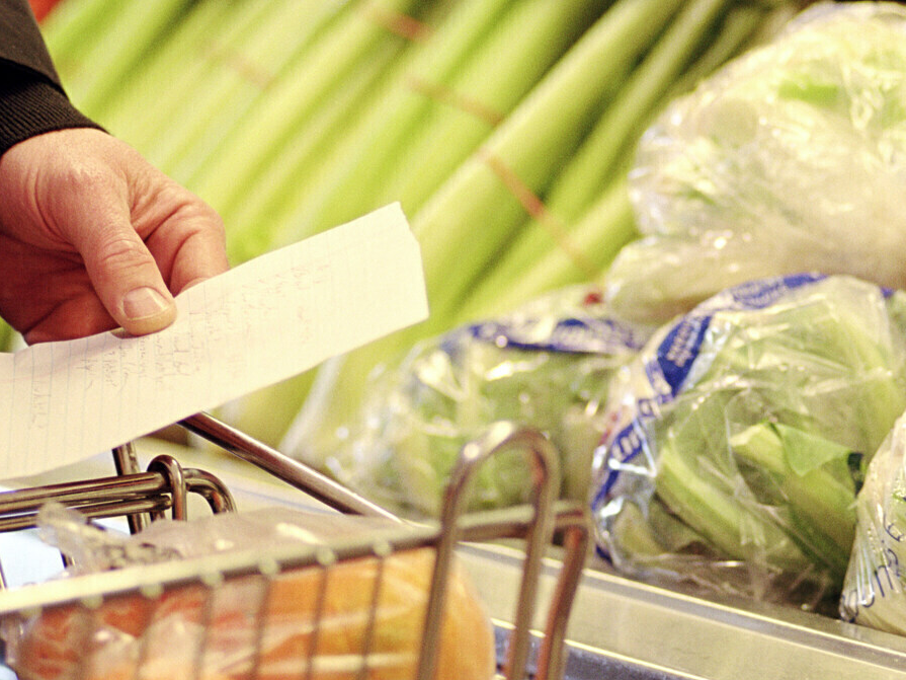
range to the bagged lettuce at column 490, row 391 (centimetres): 129.8
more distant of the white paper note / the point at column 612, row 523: point at column 612, row 523
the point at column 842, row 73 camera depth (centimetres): 121.3
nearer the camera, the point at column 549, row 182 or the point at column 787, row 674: point at column 787, row 674
